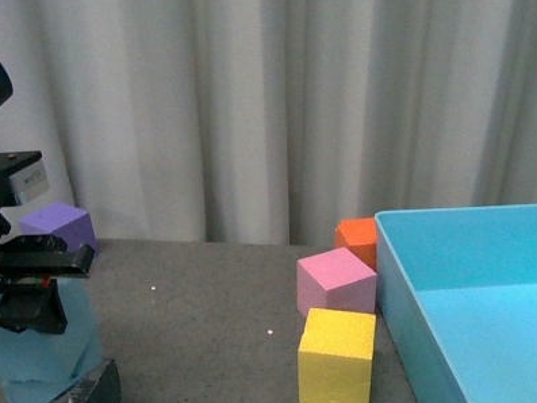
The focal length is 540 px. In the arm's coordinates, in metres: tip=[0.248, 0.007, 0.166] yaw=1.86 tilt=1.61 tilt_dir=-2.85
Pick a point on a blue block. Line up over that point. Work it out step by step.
Blue block: pixel (29, 354)
Spot straight below the gripper: below the picture
Gap right in the picture ≈ -0.199 m
Gap up in the picture ≈ 0.228 m
Picture right, in the arm's axes = (cos(yaw), sin(yaw)) = (cos(1.86), sin(1.86)) = (-0.285, 0.958)
Picture up, in the arm's axes = (-sin(yaw), cos(yaw)) = (-0.958, -0.285)
Move = gap right × picture right + gap up × picture up = -0.199 × (-0.285, 0.958) + 0.228 × (-0.958, -0.285) = (-0.162, -0.256) m
Target = tip + move = (0.248, 0.007) + (-0.162, -0.256) = (0.086, -0.249) m
Length of the move = √((-0.162)² + (-0.256)²) = 0.303 m
Lined up to begin with (within 0.02 m)? 0.303 ≥ 0.02, so no
